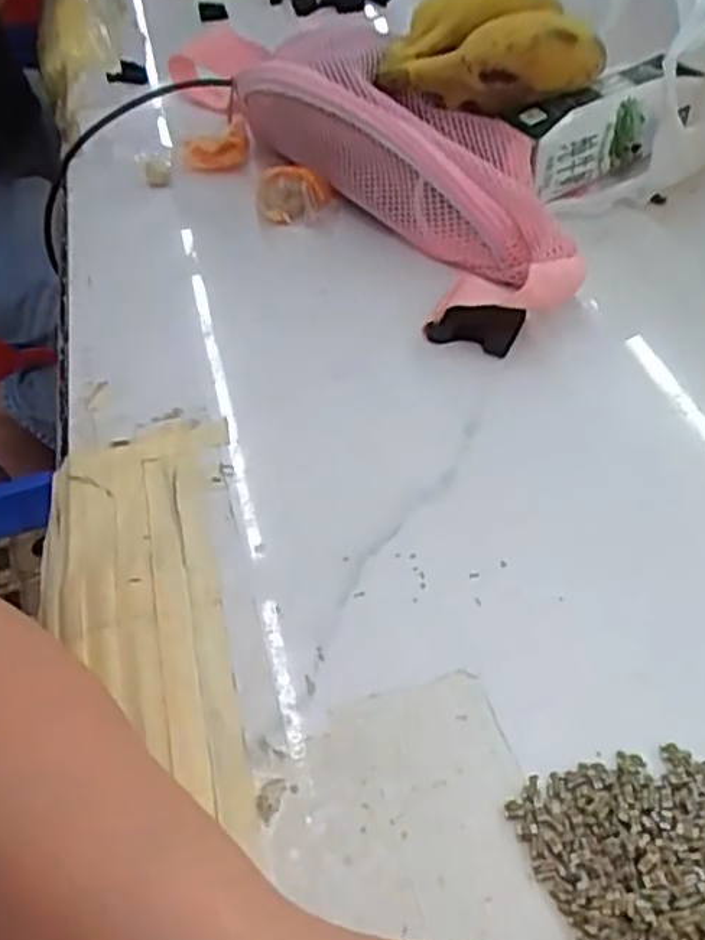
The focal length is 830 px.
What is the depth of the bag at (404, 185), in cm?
50.1
